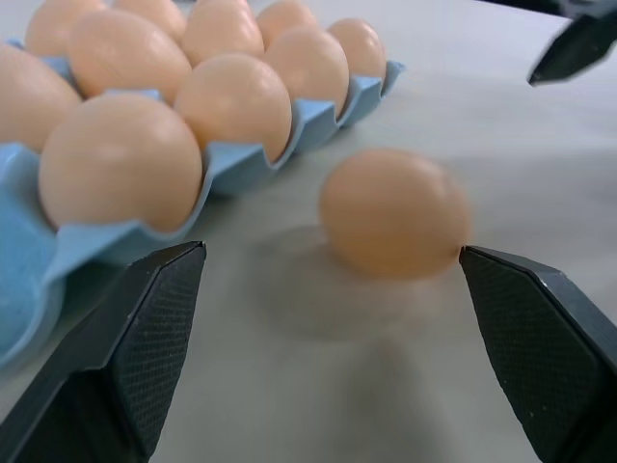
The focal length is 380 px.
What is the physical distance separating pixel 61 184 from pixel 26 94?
0.152 feet

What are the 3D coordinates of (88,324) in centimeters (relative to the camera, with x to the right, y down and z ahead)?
(-3.5, 1.5, 6.0)

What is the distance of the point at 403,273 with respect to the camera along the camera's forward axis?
11.4cm

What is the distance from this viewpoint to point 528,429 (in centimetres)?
7.1

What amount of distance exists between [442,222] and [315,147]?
0.101 meters

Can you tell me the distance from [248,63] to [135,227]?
0.243 ft

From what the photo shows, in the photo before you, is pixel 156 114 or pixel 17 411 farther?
pixel 156 114

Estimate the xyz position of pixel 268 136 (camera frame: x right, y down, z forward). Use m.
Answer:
(-0.015, -0.035, 0.138)

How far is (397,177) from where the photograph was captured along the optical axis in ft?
0.355

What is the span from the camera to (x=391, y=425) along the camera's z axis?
3.78 inches

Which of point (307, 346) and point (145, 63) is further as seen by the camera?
point (145, 63)

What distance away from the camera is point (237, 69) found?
13.4cm

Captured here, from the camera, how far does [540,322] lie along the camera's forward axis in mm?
68

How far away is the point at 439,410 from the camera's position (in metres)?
0.100

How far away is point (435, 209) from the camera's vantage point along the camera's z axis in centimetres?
10.6

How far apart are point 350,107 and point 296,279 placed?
102mm

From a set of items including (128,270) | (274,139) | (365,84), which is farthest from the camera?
(365,84)

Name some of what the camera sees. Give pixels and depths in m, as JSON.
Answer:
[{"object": "egg carton", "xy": [317, 116], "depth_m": 0.161}, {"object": "loose egg", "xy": [393, 211], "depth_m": 0.106}]
